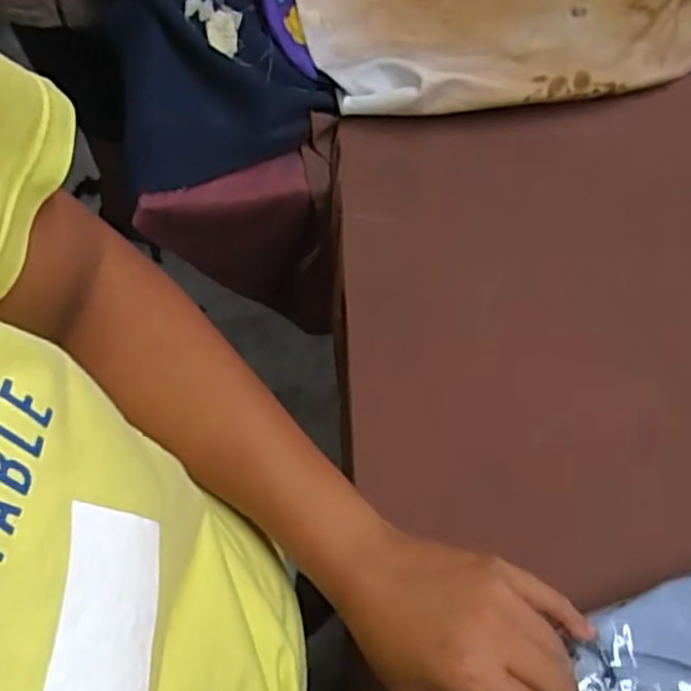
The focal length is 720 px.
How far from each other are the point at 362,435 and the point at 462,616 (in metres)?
0.211

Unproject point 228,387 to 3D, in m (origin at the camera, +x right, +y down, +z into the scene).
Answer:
(-0.057, 0.021, 0.355)

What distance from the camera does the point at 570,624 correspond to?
361 millimetres

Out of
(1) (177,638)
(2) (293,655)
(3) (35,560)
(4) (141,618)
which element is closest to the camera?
(3) (35,560)

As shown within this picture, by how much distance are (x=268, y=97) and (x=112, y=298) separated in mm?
295

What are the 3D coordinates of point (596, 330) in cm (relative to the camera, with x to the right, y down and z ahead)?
(17.9, -1.1, 51.3)

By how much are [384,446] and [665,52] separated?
0.396m

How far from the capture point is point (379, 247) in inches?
20.93

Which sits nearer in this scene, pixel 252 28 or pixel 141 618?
pixel 141 618

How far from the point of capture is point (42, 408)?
0.605ft

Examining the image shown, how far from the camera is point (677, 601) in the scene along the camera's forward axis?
0.401m

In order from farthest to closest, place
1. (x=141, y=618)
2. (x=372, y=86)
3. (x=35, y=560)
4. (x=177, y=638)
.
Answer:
(x=372, y=86) → (x=177, y=638) → (x=141, y=618) → (x=35, y=560)

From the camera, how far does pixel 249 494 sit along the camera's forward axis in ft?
1.158

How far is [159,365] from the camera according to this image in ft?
1.117

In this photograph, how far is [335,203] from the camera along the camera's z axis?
0.549 meters

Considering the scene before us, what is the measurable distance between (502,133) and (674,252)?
0.152 metres

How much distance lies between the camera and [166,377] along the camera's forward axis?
1.120 feet

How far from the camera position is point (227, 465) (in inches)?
13.81

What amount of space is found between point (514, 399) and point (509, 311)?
0.063 meters

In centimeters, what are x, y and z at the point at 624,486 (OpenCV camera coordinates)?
(18.8, 9.5, 48.7)

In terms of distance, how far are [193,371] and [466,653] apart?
0.577 ft

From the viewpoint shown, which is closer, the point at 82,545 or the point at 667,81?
the point at 82,545

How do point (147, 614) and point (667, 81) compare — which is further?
point (667, 81)
